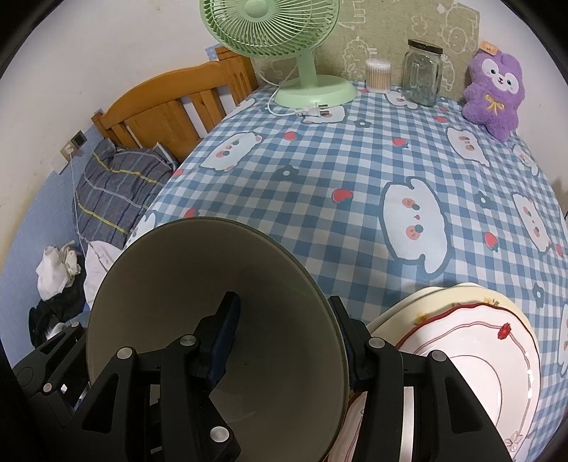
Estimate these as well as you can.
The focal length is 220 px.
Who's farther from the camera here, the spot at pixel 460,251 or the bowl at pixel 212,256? The farther one is the spot at pixel 460,251.
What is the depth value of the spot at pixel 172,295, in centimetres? It's about 11.2 centimetres away.
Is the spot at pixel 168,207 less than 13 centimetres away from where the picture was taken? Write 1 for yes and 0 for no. 0
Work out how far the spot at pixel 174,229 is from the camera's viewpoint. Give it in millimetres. Somewhere near 98 millimetres.
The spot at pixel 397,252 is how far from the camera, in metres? The camera is 0.181 metres from the spot at pixel 397,252.
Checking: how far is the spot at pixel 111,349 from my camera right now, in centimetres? Maybe 8.4 centimetres.
